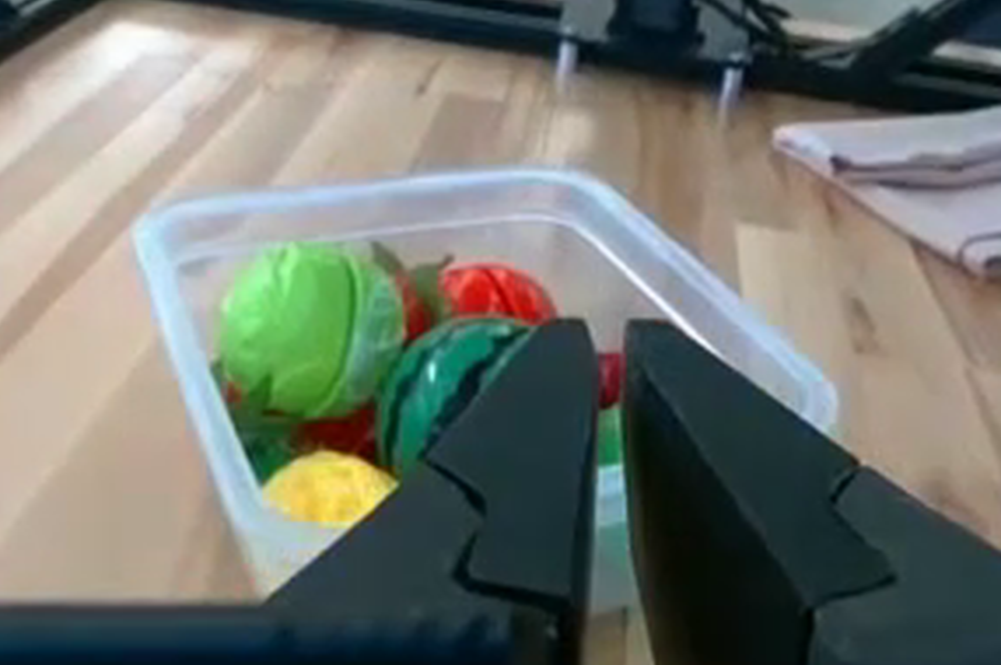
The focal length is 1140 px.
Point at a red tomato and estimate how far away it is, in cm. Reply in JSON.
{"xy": [488, 288], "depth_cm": 36.4}
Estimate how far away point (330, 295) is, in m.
0.32
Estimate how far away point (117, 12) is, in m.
0.74
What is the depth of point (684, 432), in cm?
8.1
